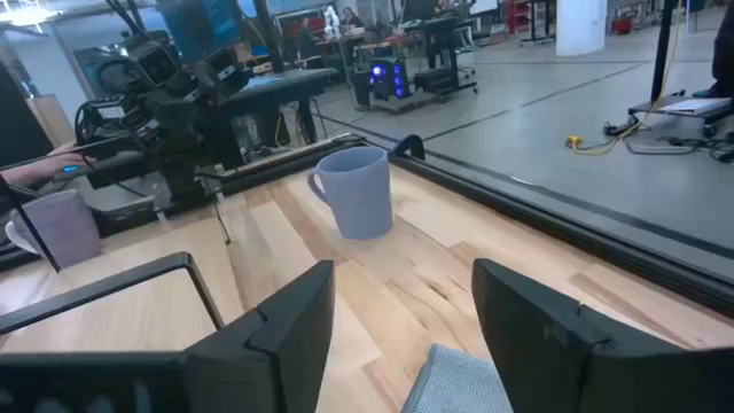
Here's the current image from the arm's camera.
The forward offset of the blue-grey mug from the gripper's fingertips along the gripper's pointing direction is 32.3 centimeters.
The forward offset of the grey cloth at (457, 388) from the gripper's fingertips along the gripper's pointing direction is 9.3 centimeters.
The lateral shift required before the jaws line up with the blue-grey mug is 3.4 centimeters to the left.
Before approaching the grey cloth, the arm must first move 4.9 centimeters to the right and 14.3 centimeters down.
